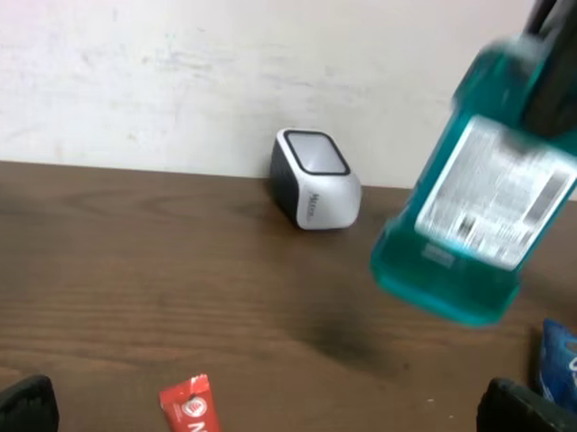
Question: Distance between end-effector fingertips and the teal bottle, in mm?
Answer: Roughly 164 mm

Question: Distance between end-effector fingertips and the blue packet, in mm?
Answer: Roughly 337 mm

